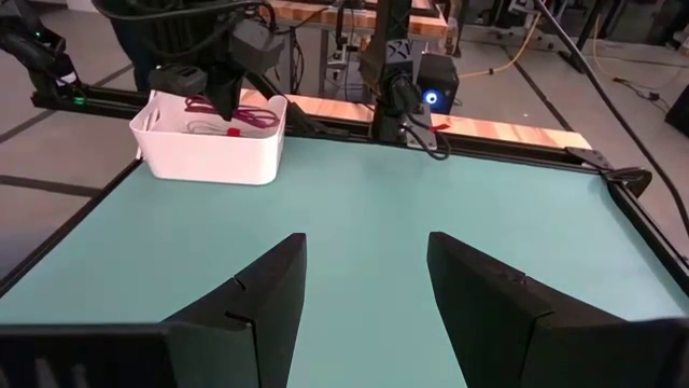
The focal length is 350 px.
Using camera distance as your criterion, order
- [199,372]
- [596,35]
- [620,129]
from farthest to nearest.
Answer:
[596,35]
[620,129]
[199,372]

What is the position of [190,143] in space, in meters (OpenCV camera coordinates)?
(-0.198, -0.061, 0.453)

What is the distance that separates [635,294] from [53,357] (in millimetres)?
517

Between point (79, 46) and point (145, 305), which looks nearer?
point (145, 305)

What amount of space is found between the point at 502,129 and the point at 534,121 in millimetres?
2196

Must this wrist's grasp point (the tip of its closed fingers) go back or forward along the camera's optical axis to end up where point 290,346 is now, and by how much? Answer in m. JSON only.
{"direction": "back", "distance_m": 0.026}

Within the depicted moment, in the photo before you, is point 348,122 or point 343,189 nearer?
point 343,189

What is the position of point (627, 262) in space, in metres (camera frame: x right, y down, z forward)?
(0.354, 0.088, 0.430)

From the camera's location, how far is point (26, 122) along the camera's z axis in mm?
2136

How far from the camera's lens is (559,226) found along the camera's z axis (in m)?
0.47

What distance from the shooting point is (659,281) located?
0.41m

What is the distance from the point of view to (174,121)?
54.2 centimetres

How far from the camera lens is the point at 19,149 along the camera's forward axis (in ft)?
6.31

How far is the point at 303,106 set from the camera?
0.70m

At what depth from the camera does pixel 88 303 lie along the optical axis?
1.113ft

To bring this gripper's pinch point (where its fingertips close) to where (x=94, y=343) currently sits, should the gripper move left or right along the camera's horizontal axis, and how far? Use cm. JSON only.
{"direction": "left", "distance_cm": 3.4}

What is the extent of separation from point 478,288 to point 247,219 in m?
0.40

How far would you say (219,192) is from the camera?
1.586 ft

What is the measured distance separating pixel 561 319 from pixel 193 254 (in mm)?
397

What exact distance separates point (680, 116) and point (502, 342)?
11.724 feet

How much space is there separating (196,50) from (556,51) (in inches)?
178.44

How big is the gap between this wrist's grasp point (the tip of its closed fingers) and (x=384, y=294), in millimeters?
278

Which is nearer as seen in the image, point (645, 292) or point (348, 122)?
point (645, 292)

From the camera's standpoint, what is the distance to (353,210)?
46.8 centimetres

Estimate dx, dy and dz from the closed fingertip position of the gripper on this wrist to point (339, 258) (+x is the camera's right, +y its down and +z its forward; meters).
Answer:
(-0.014, 0.058, 0.295)

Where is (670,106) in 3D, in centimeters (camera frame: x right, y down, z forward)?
(275.3, -71.4, 290.9)

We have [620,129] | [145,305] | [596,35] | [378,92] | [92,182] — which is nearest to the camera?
[145,305]
